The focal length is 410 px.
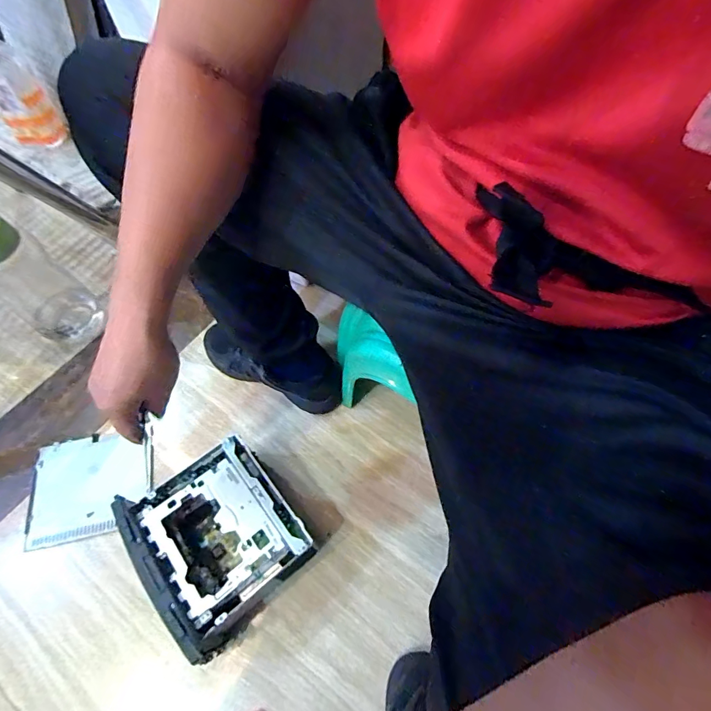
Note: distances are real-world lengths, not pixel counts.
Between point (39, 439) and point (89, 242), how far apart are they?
0.45 metres

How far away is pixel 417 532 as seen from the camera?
59.7 centimetres

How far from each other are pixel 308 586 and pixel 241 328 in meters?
0.37

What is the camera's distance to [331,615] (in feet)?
1.83

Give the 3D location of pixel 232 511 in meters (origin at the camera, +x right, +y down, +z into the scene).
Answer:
(-0.153, 0.194, 0.514)

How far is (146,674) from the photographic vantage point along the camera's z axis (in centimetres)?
51.4

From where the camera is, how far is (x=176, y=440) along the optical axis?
661 mm

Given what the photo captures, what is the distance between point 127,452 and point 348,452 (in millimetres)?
354

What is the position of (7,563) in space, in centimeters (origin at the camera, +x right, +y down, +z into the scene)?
(-48.9, 29.3, 58.0)

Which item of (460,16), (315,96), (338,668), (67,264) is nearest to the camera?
(460,16)

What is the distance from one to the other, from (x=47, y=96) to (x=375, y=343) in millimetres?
952

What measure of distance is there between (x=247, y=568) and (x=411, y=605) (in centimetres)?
23.2

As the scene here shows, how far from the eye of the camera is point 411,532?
598mm

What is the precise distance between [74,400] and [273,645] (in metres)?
0.51

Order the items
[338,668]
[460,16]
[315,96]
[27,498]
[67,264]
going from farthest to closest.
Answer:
[67,264] → [27,498] → [338,668] → [315,96] → [460,16]

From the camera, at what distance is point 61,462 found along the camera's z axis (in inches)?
25.72

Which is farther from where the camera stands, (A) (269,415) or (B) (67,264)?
(B) (67,264)

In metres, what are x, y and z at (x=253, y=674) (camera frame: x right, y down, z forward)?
(-0.129, 0.406, 0.525)

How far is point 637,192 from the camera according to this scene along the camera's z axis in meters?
0.20

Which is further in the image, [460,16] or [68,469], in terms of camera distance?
[68,469]

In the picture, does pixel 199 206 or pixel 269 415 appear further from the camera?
pixel 269 415

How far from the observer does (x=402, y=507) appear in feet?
2.02

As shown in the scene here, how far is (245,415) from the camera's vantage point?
0.69m
